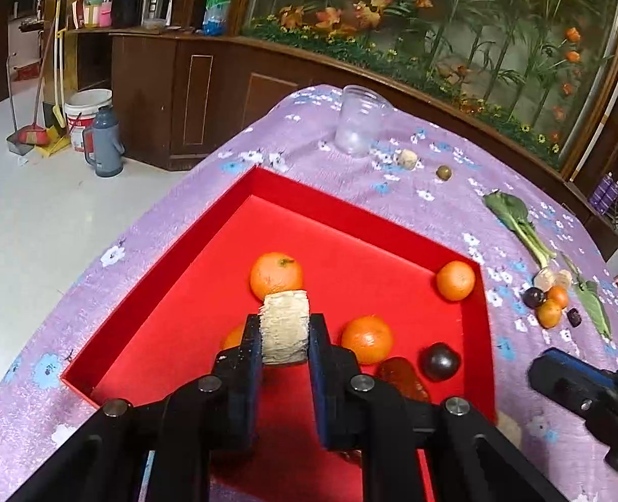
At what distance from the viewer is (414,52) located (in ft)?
3.64

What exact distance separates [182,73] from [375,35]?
88.3 centimetres

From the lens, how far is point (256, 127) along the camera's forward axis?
0.41 meters

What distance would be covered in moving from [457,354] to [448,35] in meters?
1.40

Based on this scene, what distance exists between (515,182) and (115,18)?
1.74 m

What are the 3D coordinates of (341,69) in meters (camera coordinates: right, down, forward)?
(0.150, -0.768, 1.153)

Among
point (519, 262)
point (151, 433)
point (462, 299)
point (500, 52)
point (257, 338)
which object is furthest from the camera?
point (500, 52)

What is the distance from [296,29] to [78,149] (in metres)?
1.37

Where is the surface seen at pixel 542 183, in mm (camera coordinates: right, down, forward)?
(1208, -329, 1227)

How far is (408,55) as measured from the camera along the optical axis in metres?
1.12

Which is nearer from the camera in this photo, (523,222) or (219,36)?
(523,222)

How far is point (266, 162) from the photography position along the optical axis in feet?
1.10

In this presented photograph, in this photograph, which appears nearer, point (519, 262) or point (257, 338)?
point (257, 338)

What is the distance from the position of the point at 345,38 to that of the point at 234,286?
1.33 meters

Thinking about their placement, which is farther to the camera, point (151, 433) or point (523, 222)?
point (523, 222)

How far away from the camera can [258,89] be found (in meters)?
1.28

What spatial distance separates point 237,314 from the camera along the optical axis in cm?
19.6

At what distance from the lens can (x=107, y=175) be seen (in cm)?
133.5

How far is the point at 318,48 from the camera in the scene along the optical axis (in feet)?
3.78

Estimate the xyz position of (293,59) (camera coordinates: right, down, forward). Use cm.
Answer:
(-5.2, -82.8, 115.4)

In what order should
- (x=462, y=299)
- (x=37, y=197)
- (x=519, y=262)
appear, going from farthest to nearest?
(x=37, y=197)
(x=519, y=262)
(x=462, y=299)

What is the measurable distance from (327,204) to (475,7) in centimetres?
139.0

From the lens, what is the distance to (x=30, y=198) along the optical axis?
1.08m
